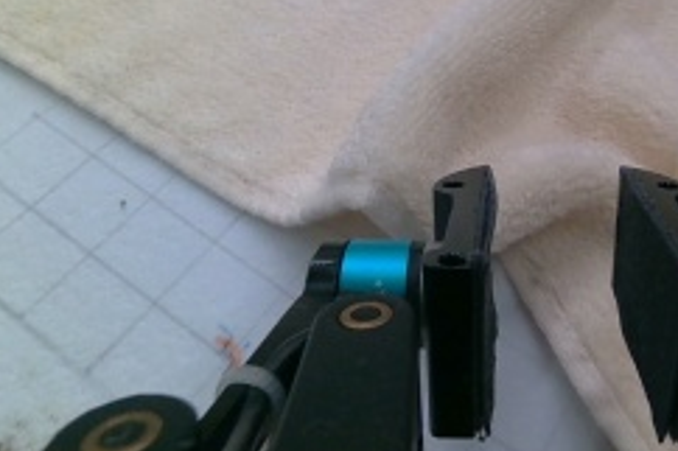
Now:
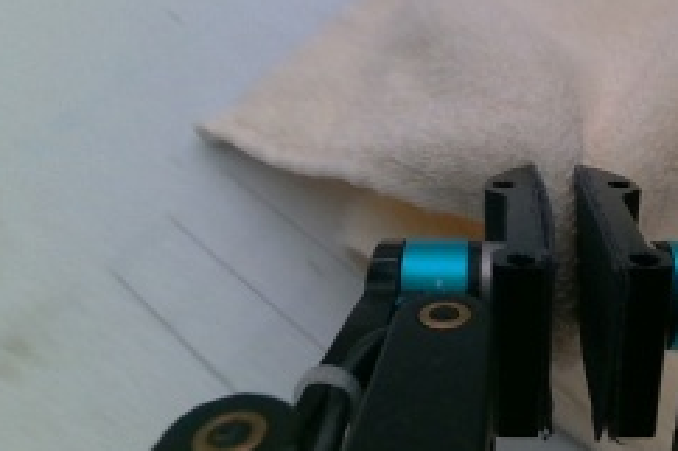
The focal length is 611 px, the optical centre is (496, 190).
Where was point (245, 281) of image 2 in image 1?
[48, 221]
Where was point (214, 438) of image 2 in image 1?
on the gripper
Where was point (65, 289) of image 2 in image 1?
out of view
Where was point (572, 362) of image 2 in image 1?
hidden
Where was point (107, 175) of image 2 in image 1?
out of view
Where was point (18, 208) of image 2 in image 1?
out of view
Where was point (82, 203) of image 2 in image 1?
out of view
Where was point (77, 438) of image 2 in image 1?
out of view
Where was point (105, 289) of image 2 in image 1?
out of view
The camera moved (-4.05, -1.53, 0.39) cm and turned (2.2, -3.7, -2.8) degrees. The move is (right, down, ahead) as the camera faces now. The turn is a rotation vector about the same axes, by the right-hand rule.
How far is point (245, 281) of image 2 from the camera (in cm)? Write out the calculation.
Same point in image 1: (48, 221)
Lens distortion: small
Without the rotation = (48, 221) rotated by (-2.2, 3.7, 2.8) degrees = (104, 223)
Disparity in x = 104 − 245 = -141 px
Pixels from centre = 104 − 496 = -392 px
Depth = (focal length × move right − pixels from centre × move ahead) / disparity = (611 × (-4.05) − (-392) × 0.39) / (-141) = (-2474.55 − (-152.88)) / (-141) = -2321.67 / (-141) = 16.5 cm
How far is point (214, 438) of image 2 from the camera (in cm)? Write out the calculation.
Same point in image 1: it moves with the camera, so can't triangulate
Estimated depth ≈ 5.7 cm
